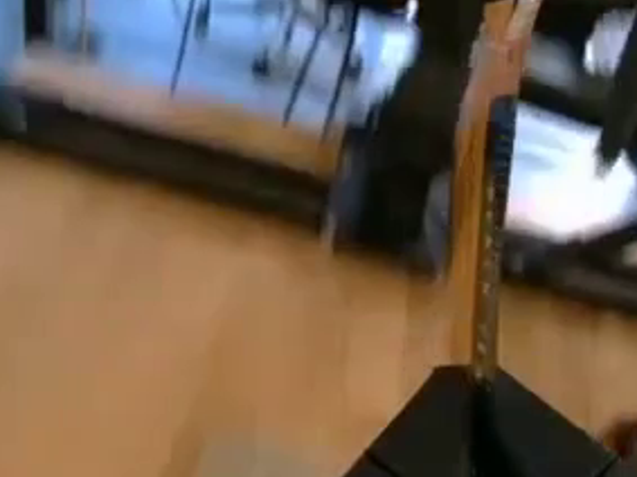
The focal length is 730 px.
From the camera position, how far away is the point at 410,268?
654 millimetres

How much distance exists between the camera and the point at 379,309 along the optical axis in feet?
1.978

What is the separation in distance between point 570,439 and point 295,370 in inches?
18.34

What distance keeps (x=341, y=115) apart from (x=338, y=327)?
1.130ft

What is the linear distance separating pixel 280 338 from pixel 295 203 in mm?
163

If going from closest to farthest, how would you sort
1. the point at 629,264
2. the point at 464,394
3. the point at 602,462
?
the point at 602,462 < the point at 464,394 < the point at 629,264

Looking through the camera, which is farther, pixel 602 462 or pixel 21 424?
pixel 21 424

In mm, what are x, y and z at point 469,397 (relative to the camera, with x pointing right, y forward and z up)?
(19, 88, -20)

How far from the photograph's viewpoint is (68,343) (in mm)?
510

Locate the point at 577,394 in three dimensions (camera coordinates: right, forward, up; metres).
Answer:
(0.211, 0.570, -0.127)

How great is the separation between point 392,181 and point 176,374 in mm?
245

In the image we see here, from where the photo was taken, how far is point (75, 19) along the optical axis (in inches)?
96.24

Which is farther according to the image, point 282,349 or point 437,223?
point 437,223

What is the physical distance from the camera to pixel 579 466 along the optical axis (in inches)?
2.67

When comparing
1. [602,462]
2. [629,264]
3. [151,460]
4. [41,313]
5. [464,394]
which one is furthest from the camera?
[629,264]

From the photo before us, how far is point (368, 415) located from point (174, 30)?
224.9 centimetres

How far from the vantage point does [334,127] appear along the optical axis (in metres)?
0.825

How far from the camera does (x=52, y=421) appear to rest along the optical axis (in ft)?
1.505

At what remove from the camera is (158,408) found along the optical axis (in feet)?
1.577

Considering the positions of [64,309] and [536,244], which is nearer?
[64,309]

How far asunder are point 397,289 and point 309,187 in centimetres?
13.9

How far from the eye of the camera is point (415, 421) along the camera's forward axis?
0.080 meters

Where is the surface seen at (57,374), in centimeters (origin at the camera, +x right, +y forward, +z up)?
(-16.7, 48.7, -8.9)
